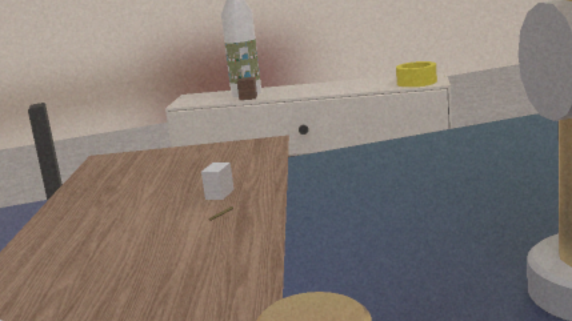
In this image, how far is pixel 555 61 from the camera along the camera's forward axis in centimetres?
52.1

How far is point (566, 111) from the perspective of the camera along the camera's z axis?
517 mm

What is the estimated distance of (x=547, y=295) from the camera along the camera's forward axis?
57.1 centimetres

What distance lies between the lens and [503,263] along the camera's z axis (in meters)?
0.668

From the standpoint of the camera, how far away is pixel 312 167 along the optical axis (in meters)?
0.991

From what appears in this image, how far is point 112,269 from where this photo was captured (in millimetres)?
738

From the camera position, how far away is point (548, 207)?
77.9cm

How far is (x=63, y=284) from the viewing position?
71.6 cm
